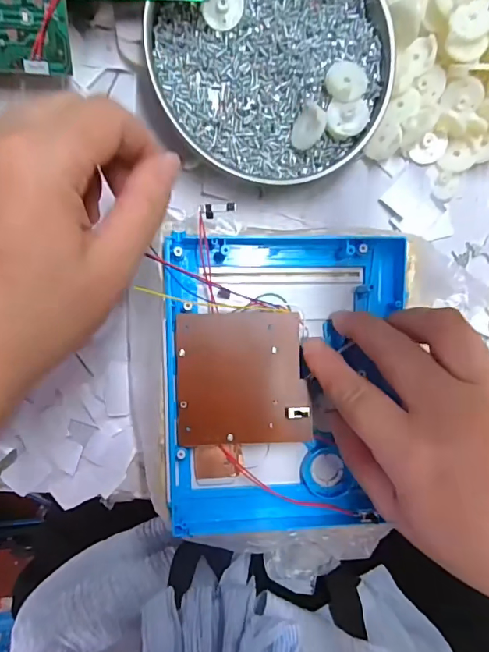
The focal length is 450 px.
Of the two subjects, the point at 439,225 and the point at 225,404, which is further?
the point at 439,225

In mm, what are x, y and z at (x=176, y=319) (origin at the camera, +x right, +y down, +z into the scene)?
(-37, -2, 242)

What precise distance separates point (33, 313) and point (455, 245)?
261 millimetres

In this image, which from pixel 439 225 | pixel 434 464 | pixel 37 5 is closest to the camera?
pixel 434 464

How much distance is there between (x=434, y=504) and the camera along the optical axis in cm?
17.6

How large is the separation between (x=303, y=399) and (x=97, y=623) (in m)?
0.220

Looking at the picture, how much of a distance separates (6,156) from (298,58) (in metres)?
0.195

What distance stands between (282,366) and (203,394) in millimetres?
46

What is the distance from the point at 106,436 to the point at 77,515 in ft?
0.487

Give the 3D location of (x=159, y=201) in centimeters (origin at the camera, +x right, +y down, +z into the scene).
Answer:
(-3.6, -5.1, 19.3)

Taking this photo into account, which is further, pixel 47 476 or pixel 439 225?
pixel 439 225

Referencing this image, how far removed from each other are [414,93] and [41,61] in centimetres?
21.1

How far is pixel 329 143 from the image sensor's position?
0.908 feet

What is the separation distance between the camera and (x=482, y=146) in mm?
292

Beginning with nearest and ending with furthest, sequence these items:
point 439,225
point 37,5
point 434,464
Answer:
point 434,464 → point 37,5 → point 439,225

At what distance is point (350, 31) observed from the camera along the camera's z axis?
28.1cm

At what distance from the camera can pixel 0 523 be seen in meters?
0.612

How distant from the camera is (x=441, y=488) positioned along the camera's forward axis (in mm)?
174

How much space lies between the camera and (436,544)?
18.4cm

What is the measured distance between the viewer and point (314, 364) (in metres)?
0.235

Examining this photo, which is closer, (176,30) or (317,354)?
(317,354)

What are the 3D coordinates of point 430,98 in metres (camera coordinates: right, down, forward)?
(0.110, -0.133, 0.289)

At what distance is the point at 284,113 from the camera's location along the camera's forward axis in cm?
27.9
